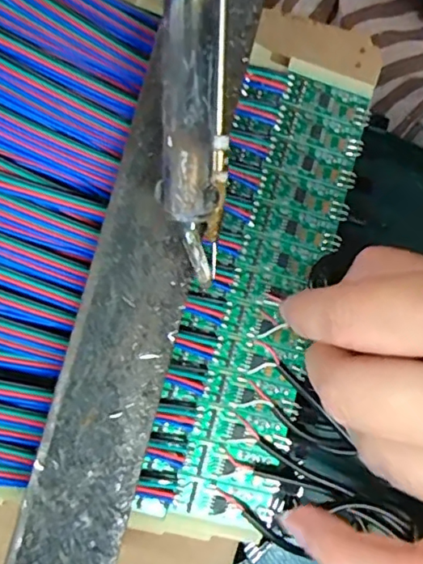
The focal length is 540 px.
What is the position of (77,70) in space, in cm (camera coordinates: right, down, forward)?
(-4.3, -6.7, 17.4)

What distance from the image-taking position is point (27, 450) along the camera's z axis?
0.167 m

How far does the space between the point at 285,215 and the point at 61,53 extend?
90mm

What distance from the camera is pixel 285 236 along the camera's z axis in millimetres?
190

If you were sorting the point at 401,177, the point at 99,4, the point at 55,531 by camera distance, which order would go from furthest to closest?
1. the point at 401,177
2. the point at 99,4
3. the point at 55,531

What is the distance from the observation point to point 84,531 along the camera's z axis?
156 mm

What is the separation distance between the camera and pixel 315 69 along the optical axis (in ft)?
0.647

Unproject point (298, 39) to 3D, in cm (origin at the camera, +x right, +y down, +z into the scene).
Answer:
(3.3, -9.3, 20.5)

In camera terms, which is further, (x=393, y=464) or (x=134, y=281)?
(x=134, y=281)

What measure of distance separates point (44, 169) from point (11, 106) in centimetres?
2.1

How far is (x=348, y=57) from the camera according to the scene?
0.203 metres

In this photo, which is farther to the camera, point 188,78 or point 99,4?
point 99,4

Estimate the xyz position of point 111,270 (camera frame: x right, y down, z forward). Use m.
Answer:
(-0.030, -0.003, 0.161)

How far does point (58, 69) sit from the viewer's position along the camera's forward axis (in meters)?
0.171

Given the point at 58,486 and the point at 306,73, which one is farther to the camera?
the point at 306,73

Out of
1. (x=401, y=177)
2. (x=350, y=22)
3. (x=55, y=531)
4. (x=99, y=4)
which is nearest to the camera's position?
(x=55, y=531)

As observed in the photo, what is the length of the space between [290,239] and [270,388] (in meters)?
0.053

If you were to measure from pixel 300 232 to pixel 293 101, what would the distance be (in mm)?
48

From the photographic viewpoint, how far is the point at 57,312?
171mm

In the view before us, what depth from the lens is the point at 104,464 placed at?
0.158 m

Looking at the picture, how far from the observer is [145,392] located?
16.2cm

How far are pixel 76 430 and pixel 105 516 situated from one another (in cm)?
2.6
